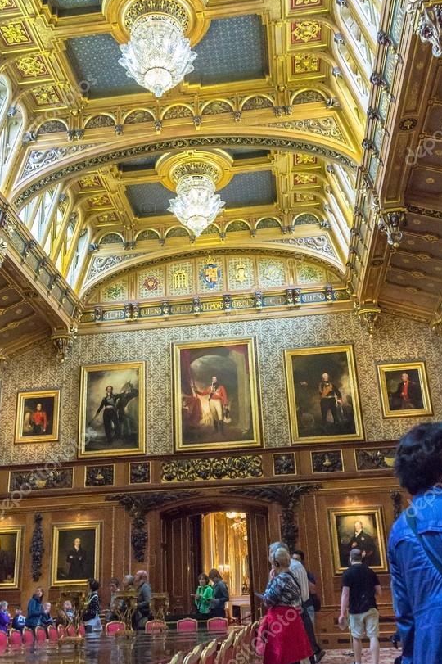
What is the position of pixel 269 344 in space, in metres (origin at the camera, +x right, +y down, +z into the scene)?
(1.31, 0.33, 17.40)

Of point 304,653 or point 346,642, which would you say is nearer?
point 304,653

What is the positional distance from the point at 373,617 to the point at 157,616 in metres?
5.53

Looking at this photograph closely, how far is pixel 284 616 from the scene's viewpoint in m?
6.16

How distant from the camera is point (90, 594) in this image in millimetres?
13360

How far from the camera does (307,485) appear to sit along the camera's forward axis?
15.4 meters

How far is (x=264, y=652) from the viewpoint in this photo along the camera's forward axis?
619 centimetres

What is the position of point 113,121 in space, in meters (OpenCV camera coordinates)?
(-2.25, -4.40, 13.49)

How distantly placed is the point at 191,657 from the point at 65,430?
1444 cm

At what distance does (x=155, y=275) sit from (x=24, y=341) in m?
4.16

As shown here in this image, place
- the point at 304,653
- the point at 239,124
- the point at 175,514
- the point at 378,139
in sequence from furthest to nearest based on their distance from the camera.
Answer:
the point at 175,514, the point at 239,124, the point at 378,139, the point at 304,653

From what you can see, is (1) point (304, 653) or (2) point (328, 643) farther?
(2) point (328, 643)

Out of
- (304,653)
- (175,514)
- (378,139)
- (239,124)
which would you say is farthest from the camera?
(175,514)

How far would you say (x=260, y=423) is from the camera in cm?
1646

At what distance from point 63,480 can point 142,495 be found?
215cm

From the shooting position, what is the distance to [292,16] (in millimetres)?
11469

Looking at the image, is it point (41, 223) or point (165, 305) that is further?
point (165, 305)

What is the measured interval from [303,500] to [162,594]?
465cm

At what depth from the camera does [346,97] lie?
41.0 ft

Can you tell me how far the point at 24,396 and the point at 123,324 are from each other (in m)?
3.33

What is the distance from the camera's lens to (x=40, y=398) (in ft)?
57.1

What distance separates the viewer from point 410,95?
944 centimetres

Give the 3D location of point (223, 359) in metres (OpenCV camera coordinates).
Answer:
(0.07, 0.73, 17.36)
